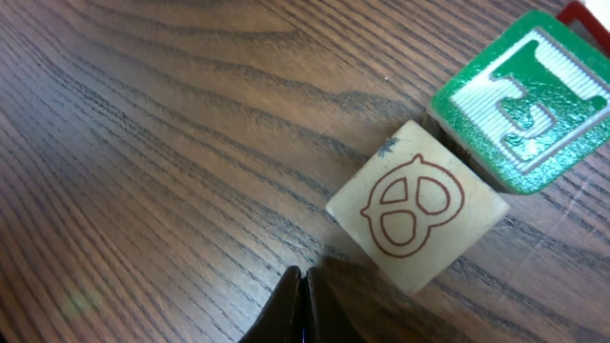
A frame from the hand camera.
Query: Judging by the image, how wide do you think the block at (414, 208) is?
Result: 29 mm
